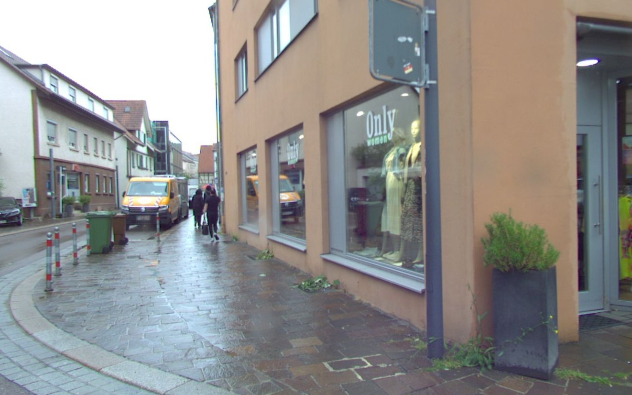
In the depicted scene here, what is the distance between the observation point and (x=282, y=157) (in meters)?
10.7

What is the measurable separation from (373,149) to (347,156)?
664 millimetres

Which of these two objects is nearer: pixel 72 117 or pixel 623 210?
pixel 623 210

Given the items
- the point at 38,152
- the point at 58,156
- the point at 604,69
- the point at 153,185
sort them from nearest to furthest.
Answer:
the point at 604,69
the point at 153,185
the point at 38,152
the point at 58,156

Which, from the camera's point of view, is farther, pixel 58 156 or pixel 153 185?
pixel 58 156

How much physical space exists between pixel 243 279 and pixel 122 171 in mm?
35513

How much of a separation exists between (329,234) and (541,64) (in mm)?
4203

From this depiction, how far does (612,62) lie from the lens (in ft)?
17.7

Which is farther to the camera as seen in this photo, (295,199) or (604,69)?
(295,199)

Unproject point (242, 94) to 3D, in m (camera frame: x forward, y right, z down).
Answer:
(13.51, -2.09, -2.84)

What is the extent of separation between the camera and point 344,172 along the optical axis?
7.08 metres

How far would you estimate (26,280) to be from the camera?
8.53m

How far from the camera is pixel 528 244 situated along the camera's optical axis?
3.73 meters

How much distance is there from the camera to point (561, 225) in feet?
13.8

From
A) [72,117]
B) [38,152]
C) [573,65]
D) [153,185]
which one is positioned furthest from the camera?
[72,117]

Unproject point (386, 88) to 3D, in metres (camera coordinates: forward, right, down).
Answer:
(5.85, 0.86, -1.29)

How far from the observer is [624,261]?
17.9 ft

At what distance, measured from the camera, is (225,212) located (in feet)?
56.8

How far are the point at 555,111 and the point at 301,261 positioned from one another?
214 inches

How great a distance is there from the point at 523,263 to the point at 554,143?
1224mm

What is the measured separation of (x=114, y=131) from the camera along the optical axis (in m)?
39.6

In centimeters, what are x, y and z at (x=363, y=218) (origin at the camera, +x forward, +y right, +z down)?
(808, 80, 34)

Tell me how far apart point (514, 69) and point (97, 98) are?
125ft
